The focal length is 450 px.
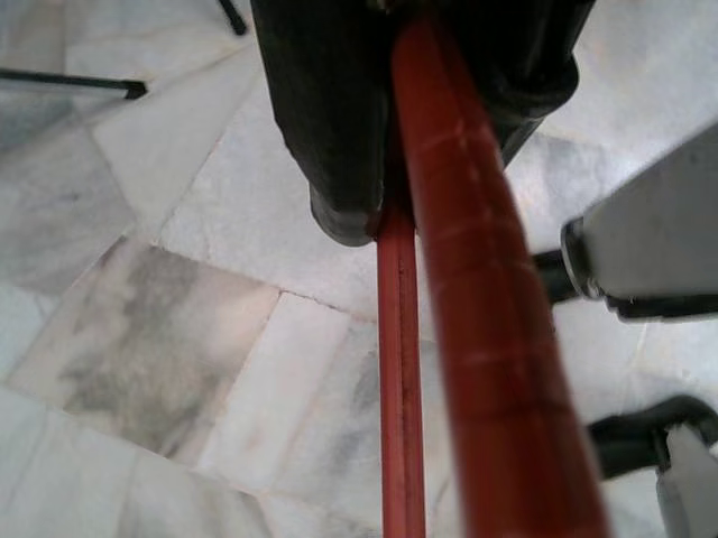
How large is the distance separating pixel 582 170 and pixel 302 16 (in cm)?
59.7

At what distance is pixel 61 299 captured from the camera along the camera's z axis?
68.3cm

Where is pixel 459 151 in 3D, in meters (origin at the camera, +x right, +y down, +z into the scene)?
(0.014, -0.017, 0.061)

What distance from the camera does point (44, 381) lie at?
26.74 inches

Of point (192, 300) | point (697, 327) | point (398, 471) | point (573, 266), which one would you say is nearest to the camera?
point (398, 471)

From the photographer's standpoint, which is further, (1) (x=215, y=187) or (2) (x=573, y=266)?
(1) (x=215, y=187)

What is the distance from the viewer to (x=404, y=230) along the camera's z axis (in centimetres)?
8.0

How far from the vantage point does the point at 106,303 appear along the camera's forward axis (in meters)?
0.669

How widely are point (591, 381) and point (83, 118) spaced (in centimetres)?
82.7

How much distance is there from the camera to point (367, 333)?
59.8 centimetres

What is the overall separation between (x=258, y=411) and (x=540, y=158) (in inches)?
20.12

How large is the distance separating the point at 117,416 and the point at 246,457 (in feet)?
0.687

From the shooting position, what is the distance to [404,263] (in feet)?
0.269

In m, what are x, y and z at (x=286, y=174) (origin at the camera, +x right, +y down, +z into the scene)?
(-0.104, -0.146, 0.632)

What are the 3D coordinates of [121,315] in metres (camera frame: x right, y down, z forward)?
(-0.356, 0.057, 0.663)

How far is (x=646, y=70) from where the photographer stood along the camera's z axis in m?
0.565

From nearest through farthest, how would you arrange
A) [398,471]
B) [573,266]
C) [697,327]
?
[398,471] < [573,266] < [697,327]

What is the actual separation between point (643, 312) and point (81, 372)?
0.728m

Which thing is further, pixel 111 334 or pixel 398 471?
pixel 111 334

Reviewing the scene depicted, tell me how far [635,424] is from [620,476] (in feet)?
0.234

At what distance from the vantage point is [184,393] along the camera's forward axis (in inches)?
25.10

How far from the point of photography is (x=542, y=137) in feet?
1.914
